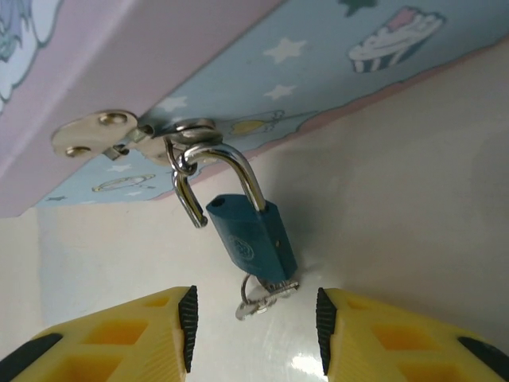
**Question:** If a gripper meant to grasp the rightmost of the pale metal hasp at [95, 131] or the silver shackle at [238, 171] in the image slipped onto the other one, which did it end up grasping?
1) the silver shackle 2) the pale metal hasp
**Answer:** 2

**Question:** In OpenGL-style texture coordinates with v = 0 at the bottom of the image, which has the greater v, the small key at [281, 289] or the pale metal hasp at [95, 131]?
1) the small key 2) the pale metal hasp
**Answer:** 2

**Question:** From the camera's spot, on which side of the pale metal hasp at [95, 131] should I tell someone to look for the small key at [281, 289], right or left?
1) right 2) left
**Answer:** 1

